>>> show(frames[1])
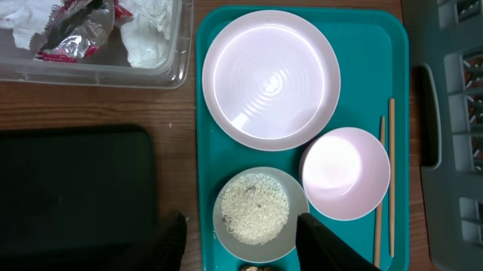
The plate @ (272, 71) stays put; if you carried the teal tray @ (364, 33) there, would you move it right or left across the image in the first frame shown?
left

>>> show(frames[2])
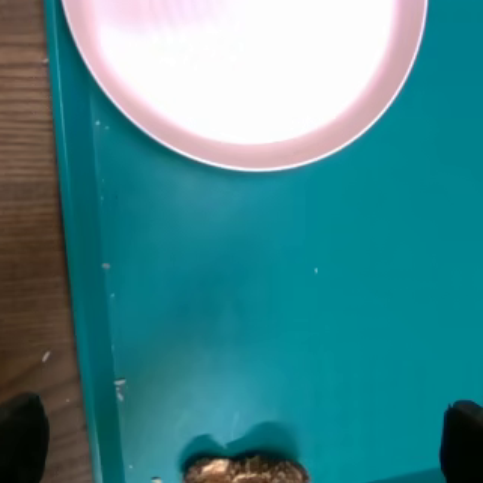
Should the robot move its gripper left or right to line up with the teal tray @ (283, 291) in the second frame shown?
right

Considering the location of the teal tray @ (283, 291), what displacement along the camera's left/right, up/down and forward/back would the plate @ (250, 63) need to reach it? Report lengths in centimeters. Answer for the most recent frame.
1.9 to the right, 12.3 down, 2.6 forward

